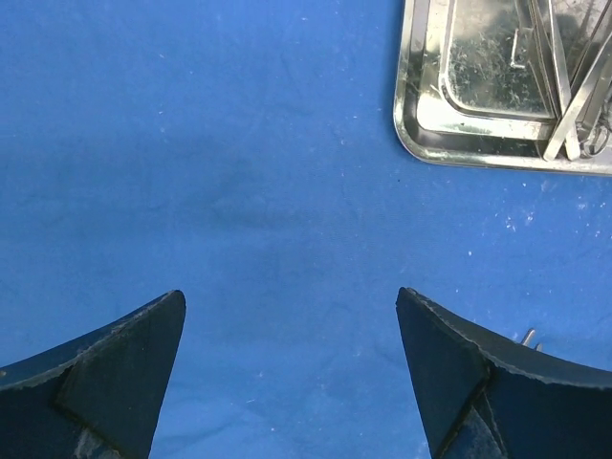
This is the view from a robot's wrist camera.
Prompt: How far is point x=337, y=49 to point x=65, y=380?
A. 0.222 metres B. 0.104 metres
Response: A

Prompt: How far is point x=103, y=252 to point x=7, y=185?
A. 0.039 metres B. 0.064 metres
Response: B

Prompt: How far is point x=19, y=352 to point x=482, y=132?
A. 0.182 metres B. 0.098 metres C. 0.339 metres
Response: C

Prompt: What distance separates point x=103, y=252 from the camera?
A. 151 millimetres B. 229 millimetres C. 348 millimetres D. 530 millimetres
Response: B

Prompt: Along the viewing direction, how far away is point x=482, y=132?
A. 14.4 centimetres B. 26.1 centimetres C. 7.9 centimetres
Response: B

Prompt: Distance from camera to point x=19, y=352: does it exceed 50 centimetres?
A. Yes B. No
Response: B

